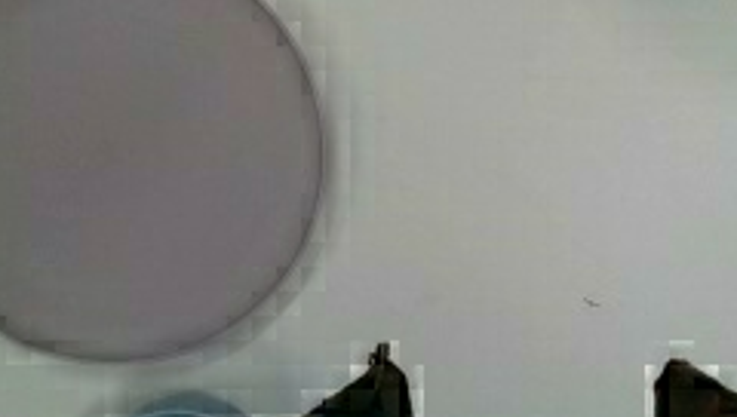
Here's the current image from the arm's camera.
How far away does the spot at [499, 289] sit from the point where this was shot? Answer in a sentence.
In this image, the depth of the spot at [499, 289] is roughly 495 millimetres.
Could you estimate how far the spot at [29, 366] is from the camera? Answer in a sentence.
By my estimate, the spot at [29, 366] is 485 millimetres from the camera.
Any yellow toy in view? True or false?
false
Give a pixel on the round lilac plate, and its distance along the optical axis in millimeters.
[105, 145], 472 millimetres
